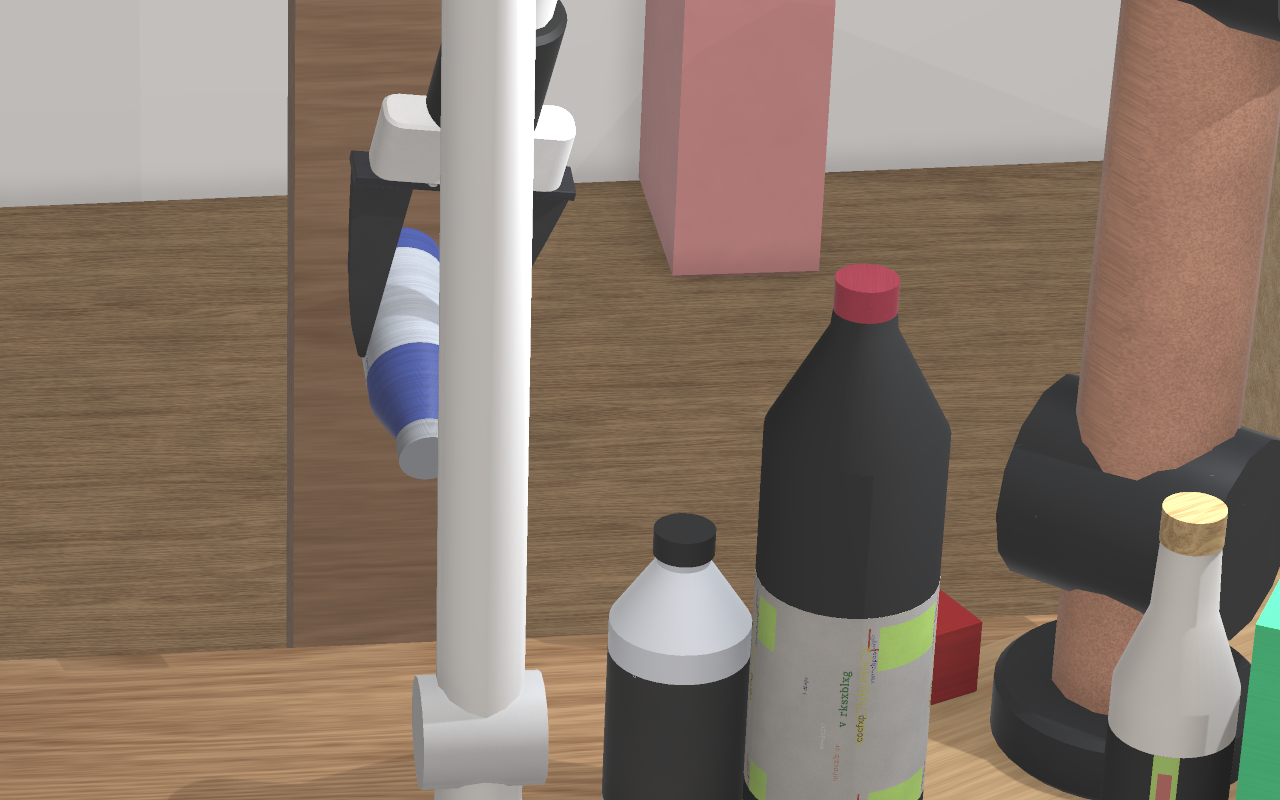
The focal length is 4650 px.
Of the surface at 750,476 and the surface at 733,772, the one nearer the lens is the surface at 733,772.
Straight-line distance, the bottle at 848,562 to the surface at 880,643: 0.05m.
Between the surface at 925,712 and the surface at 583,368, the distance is 2.44m.
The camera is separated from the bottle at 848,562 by 2.16m.
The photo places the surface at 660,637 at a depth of 2.22m.
